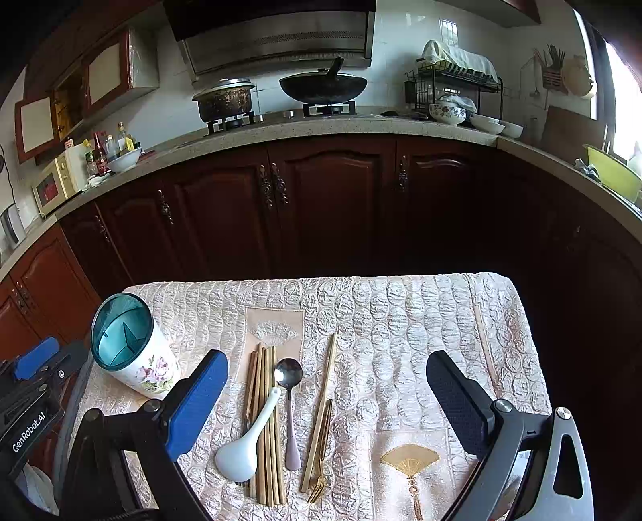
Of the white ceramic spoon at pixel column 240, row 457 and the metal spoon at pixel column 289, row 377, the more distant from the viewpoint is the metal spoon.
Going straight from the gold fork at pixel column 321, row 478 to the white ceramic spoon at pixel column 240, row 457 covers 10.5 centimeters.
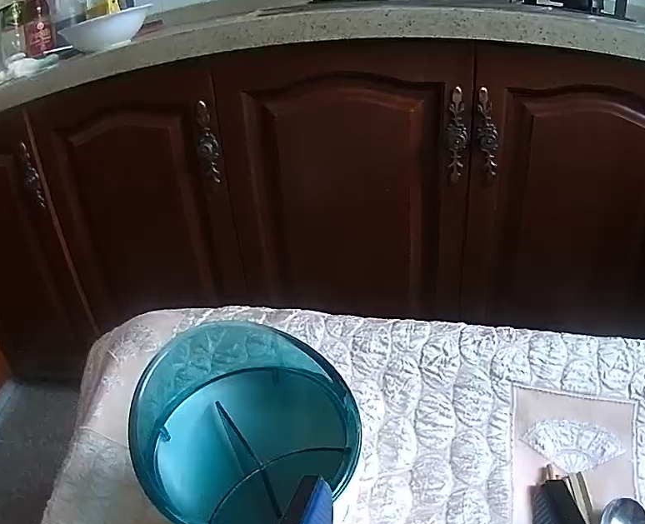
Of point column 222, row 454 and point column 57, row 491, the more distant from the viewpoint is point column 57, row 491.
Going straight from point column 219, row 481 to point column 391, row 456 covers 14.2 centimeters.
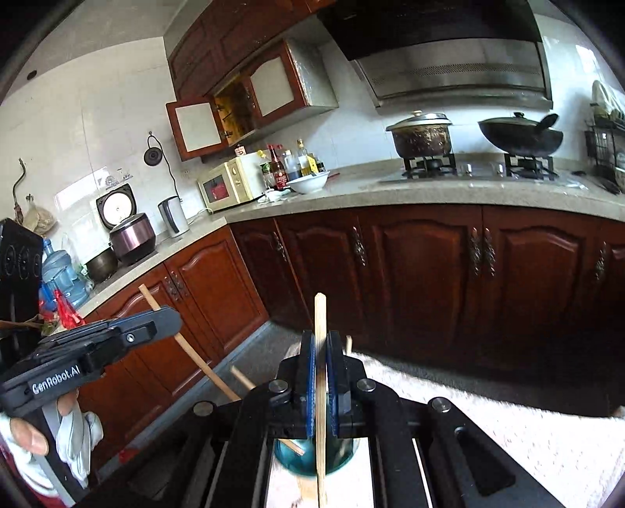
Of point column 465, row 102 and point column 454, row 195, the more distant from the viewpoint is point column 465, row 102.
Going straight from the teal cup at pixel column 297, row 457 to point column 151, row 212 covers 171.2 centimeters.
